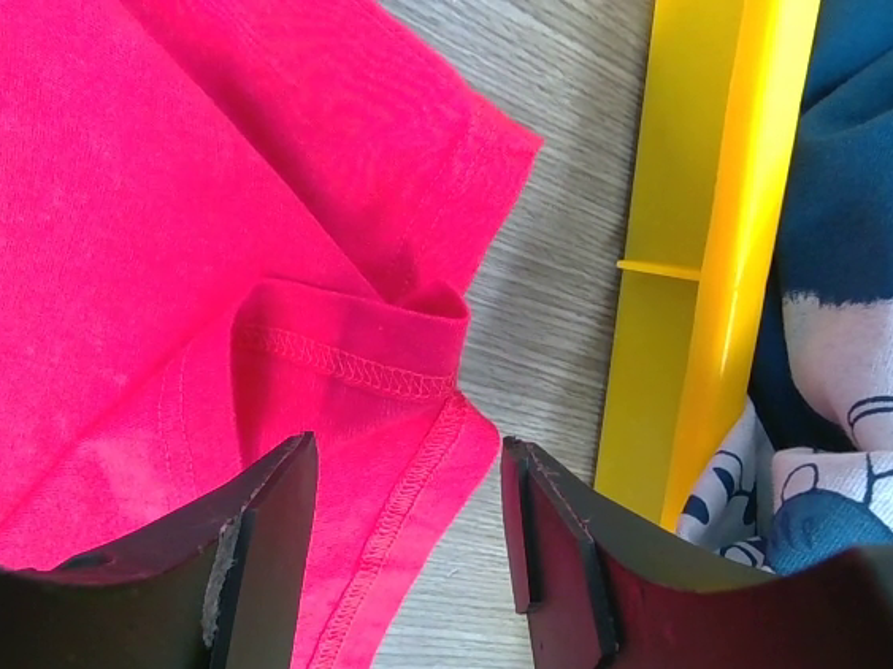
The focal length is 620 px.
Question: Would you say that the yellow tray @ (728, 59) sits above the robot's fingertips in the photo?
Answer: yes

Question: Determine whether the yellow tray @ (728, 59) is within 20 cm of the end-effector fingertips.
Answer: yes

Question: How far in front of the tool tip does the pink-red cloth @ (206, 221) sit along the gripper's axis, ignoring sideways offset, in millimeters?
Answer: 51 mm

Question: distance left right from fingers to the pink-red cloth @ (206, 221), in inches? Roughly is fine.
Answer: left by 2 in

